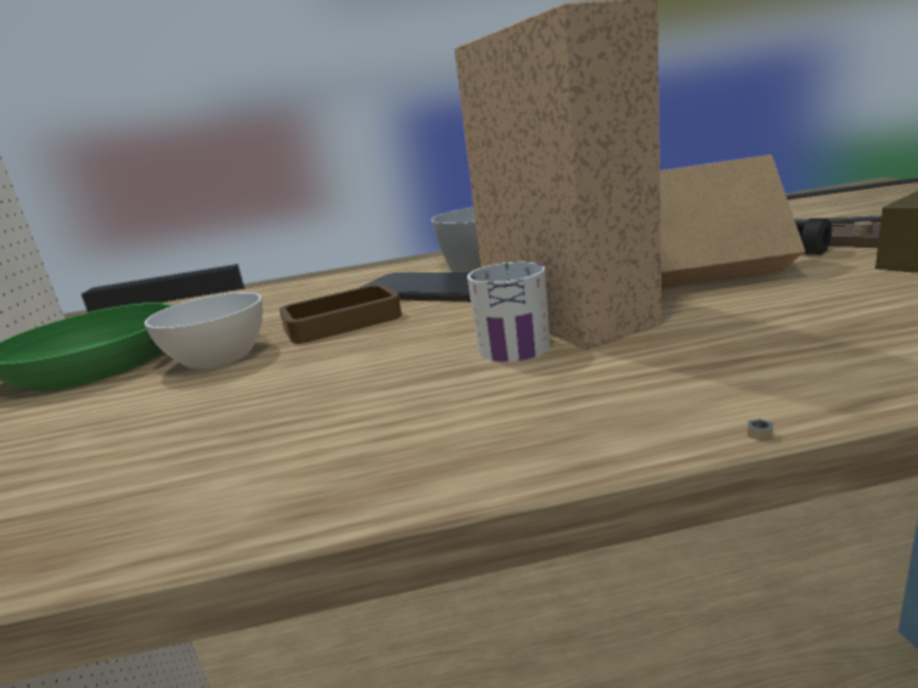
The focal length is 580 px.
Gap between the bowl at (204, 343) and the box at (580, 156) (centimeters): 17.5cm
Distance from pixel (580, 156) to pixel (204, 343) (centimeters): 28.3cm
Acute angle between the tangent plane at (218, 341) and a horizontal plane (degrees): 68°
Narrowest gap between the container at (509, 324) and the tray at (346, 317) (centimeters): 10.9cm
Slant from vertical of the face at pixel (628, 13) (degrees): 0°
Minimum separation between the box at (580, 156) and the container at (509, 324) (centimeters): 0.6cm
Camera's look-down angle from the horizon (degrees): 20°
